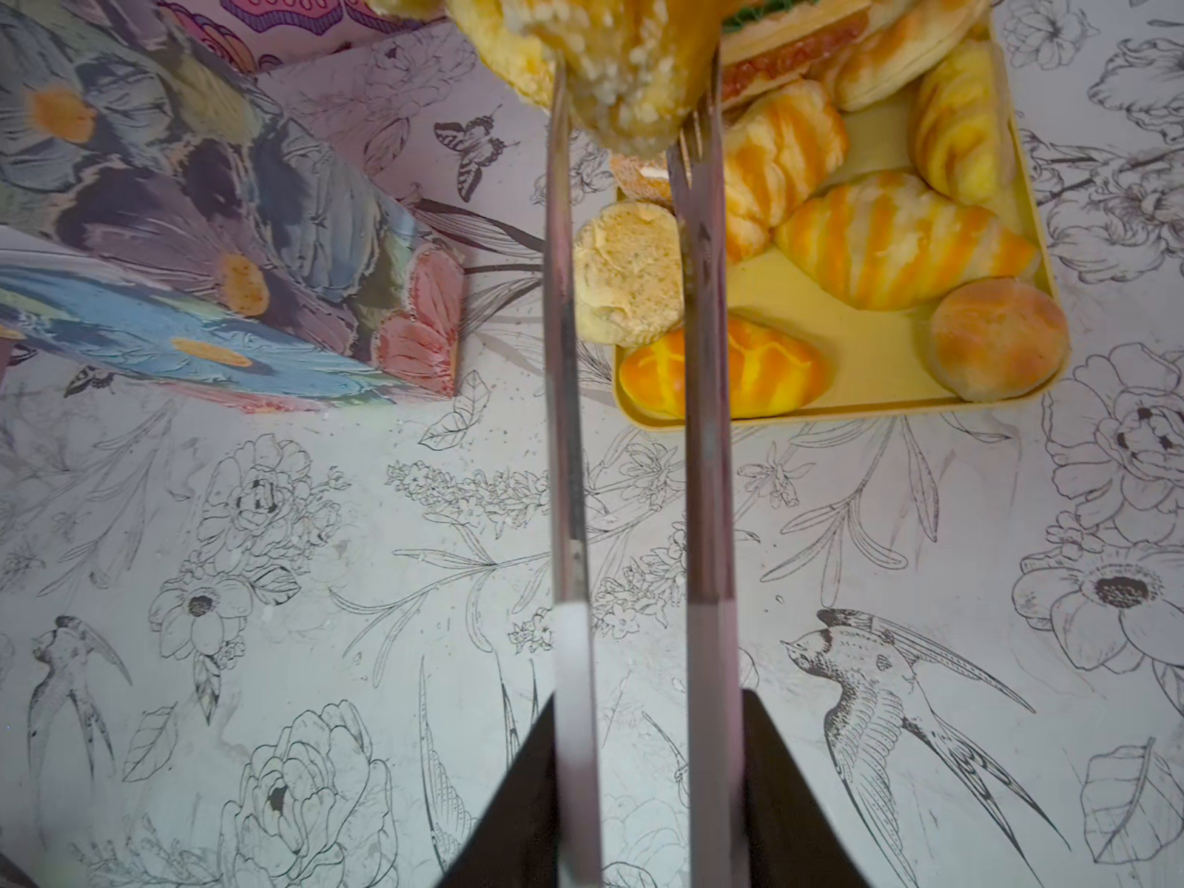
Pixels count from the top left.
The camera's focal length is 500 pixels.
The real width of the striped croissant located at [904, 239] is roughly 3.0 in.
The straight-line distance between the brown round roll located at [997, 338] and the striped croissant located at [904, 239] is 2.8 in.
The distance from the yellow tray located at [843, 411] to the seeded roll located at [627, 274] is 6.0 in.
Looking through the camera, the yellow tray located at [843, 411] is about 11.9 in away.
